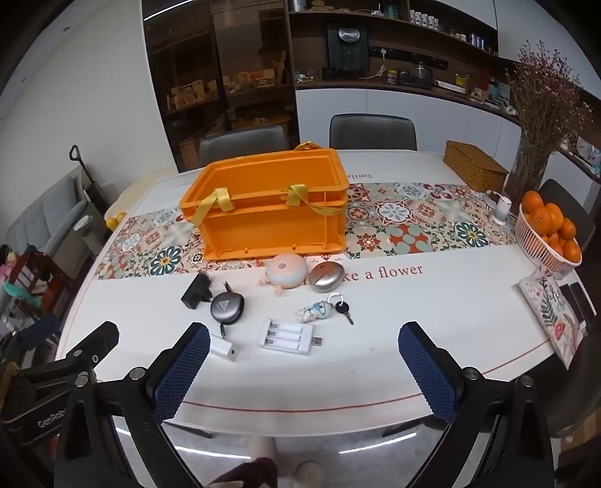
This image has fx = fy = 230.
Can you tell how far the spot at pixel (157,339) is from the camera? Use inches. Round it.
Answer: 13 inches
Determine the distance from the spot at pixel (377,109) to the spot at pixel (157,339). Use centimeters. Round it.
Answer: 142 centimeters
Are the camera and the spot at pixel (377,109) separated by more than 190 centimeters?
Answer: no
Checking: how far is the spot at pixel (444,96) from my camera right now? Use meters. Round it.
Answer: 0.99 meters
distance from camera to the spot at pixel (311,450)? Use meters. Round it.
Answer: 0.71 meters
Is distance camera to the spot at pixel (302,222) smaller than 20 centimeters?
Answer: no
